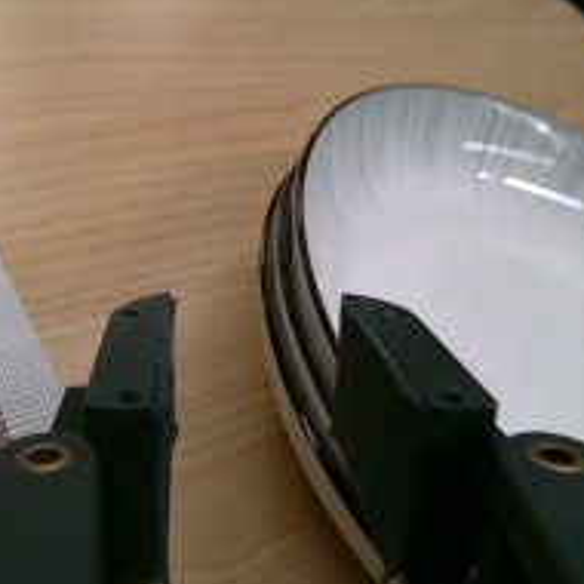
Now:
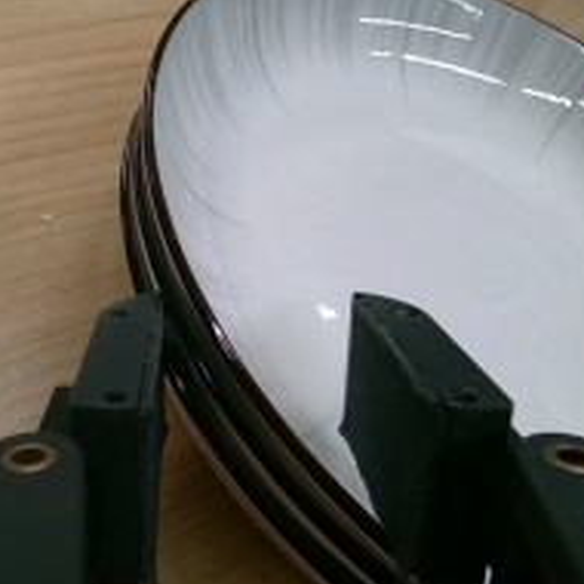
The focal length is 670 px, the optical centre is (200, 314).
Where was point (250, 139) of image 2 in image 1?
[357, 233]
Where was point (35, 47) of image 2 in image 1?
[155, 138]
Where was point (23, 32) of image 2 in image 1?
[144, 124]
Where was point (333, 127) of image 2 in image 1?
[428, 222]
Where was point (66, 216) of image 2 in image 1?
[188, 295]
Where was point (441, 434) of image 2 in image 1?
on the gripper
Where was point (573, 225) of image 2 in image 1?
out of view
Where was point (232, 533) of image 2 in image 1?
out of view
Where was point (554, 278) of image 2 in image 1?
out of view
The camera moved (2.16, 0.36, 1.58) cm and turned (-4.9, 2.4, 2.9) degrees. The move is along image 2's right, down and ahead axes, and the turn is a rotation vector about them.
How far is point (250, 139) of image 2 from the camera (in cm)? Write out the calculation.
Match in image 1: (357, 233)
Lens distortion: small
Without the rotation = (357, 233) rotated by (4.9, -2.4, -2.9) degrees = (324, 168)
Shift in x = 324 - 250 = 74 px
Pixels from centre = 324 - 200 = 124 px
Depth = (focal length · move right - pixels from centre · move ahead) / shift = (670 · 2.16 - 124 · 1.58) / 74 = (1447.2 - 195.92) / 74 = 1251.28 / 74 = 16.9 cm
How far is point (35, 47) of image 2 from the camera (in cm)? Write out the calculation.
Match in image 1: (155, 138)
Lens distortion: small
Without the rotation = (155, 138) rotated by (4.9, -2.4, -2.9) degrees = (115, 78)
Shift in x = 115 - 35 = 80 px
Pixels from centre = 115 - 200 = -85 px
Depth = (focal length · move right - pixels from centre · move ahead) / shift = (670 · 2.16 - (-85) · 1.58) / 80 = (1447.2 - (-134.3)) / 80 = 1581.5 / 80 = 19.8 cm
